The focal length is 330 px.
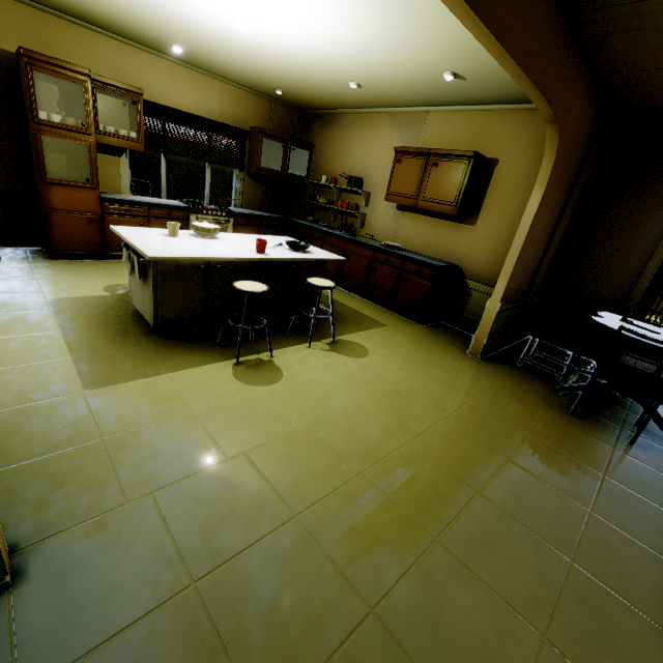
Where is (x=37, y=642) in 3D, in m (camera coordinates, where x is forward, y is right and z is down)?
(1.06, -0.94, 0.99)

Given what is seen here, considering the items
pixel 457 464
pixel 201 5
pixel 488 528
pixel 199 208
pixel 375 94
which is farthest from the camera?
pixel 199 208

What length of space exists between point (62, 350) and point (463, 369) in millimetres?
3635

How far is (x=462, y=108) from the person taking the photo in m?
4.36

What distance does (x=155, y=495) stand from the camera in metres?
1.59

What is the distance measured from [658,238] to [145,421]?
18.8 feet

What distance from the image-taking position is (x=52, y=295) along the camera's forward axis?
336 centimetres

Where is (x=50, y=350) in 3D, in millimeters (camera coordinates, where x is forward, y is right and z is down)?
(2498, -2119, 144)

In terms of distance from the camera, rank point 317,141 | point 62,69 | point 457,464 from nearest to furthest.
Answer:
point 457,464 → point 62,69 → point 317,141

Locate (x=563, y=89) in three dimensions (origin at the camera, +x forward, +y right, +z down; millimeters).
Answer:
(2609, 1822, -1904)

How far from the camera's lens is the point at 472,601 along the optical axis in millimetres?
1417

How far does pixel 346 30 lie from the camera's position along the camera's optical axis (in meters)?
2.99

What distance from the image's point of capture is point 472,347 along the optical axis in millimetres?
3936

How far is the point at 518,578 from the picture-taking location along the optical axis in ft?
5.07

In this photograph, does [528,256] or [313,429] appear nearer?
[313,429]

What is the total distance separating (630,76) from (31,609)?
495cm

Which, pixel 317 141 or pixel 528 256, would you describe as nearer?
pixel 528 256

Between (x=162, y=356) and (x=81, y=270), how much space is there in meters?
2.47

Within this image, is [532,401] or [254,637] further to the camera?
[532,401]

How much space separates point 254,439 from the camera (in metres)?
2.04

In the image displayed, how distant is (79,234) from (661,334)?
715 cm

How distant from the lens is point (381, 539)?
160 centimetres

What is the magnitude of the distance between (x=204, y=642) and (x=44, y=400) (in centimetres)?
172
